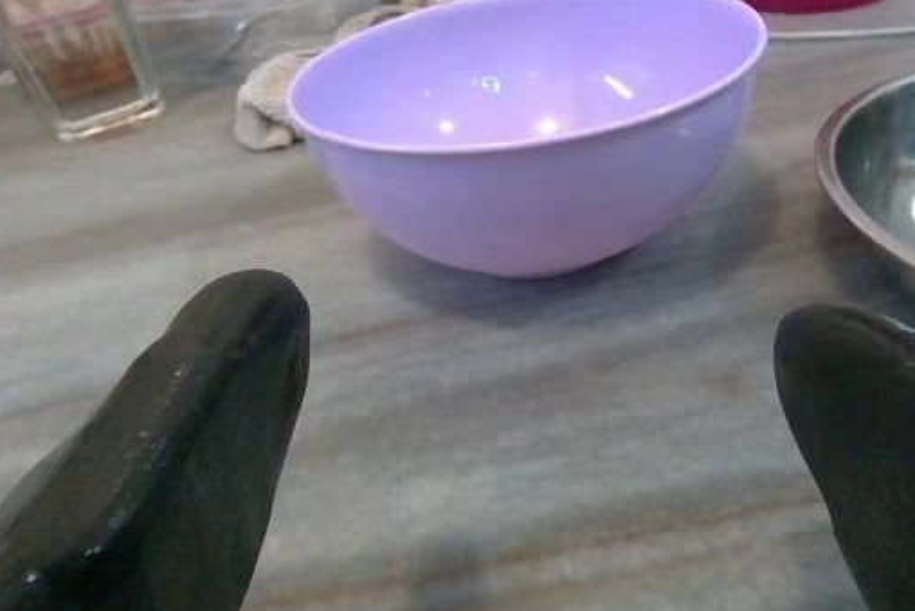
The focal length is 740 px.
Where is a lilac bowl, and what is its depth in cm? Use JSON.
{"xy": [530, 123], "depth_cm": 27.3}
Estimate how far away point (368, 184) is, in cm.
18.8
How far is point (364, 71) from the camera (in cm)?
25.6
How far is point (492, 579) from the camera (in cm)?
14.8
